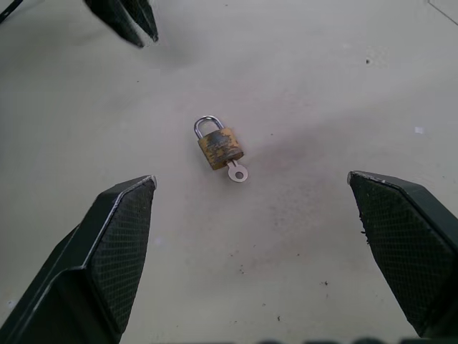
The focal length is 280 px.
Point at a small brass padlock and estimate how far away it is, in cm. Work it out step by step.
Location: (222, 150)
Edge pixels: (207, 158), (237, 141)
Span in the image = √((237 - 207)² + (158 - 141)²) = 34 px
Actual span ≈ 2.3 cm
Distance from the camera = focal length · actual span / span in the image = 280 · 2.3 / 34 = 18.9 cm
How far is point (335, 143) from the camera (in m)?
0.192
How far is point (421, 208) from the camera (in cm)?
6.7
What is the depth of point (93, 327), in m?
0.062
